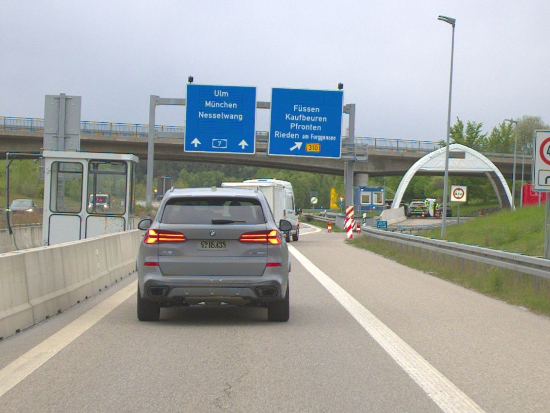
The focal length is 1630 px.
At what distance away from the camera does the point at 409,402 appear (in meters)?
12.8

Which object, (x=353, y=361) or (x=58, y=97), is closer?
(x=353, y=361)

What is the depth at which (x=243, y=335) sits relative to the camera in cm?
1885

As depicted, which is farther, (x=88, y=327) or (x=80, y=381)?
(x=88, y=327)

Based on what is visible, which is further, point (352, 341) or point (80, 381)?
point (352, 341)

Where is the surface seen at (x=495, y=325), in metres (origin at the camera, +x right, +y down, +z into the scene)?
(2.82, 1.52, 20.91)

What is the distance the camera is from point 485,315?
22979 mm

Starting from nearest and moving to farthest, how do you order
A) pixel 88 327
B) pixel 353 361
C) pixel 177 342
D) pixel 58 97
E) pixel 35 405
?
pixel 35 405
pixel 353 361
pixel 177 342
pixel 88 327
pixel 58 97

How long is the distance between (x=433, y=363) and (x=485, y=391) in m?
2.33

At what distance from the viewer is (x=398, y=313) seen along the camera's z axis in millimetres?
22939

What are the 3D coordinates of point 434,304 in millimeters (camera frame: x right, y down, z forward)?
(2476, 1517, 25371)

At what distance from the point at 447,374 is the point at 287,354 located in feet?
7.56

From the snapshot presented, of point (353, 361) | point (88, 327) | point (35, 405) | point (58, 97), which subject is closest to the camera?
point (35, 405)

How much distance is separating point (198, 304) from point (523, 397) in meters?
8.16

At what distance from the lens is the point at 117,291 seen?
1101 inches

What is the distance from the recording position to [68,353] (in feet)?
53.8

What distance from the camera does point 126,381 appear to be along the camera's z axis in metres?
14.1

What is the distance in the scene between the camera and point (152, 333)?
19.3 m

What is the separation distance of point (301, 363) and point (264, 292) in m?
4.13

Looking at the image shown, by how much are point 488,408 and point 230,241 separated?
7.98m

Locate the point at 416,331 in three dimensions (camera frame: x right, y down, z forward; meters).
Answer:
(1.73, 1.51, 19.89)

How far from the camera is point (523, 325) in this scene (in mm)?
20895

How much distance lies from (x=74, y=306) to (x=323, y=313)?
3.48 m
